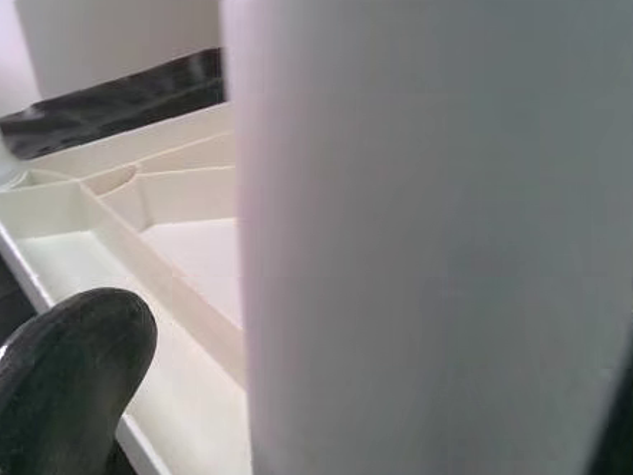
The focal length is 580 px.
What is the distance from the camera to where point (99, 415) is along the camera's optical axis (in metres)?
0.074

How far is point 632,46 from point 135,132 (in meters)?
0.288

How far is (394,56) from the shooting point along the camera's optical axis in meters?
0.040

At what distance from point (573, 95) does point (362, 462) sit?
0.128 ft

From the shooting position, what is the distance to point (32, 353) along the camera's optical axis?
0.059 meters

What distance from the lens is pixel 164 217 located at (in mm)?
289

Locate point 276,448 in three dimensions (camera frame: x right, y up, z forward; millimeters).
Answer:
(-5, -24, 66)

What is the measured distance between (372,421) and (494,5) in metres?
0.038

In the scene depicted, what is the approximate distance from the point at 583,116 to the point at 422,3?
13 mm

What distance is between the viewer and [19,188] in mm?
276

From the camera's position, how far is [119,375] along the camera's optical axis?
81 millimetres

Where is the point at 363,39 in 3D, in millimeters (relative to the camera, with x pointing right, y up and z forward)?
(3, 14, 41)

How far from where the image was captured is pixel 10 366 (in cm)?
5.9

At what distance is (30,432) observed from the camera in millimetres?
61

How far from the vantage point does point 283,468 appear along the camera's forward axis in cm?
6.6

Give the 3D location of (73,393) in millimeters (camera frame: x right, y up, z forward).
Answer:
(-30, -20, 69)
